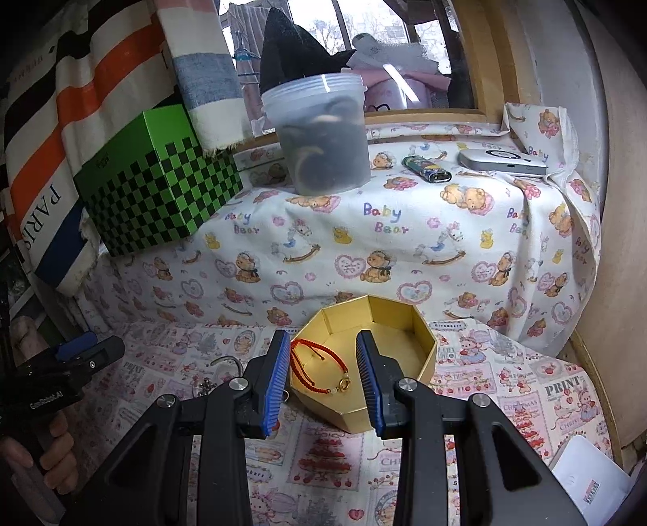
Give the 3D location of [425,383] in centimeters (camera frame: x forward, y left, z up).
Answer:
(16.6, -7.8, -8.5)

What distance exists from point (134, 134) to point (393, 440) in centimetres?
33.2

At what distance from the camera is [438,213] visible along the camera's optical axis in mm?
177

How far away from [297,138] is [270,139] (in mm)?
137

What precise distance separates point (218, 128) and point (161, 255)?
16.3cm

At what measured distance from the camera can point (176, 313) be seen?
0.318 meters

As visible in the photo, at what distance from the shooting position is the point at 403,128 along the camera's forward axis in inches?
9.50

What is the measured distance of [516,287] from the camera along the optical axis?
198mm

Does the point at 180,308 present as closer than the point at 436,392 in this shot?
No

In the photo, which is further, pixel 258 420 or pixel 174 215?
pixel 174 215

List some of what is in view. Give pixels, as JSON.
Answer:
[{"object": "red cord bracelet", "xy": [320, 370]}]

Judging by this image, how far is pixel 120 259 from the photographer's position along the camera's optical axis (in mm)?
277

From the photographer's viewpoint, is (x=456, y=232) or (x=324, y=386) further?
(x=324, y=386)

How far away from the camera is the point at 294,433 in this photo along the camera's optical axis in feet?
0.569

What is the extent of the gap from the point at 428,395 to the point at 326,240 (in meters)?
0.165

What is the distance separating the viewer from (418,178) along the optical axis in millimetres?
201

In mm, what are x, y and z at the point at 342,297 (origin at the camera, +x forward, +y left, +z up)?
(250, -19, -25)

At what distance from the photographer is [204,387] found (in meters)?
0.226
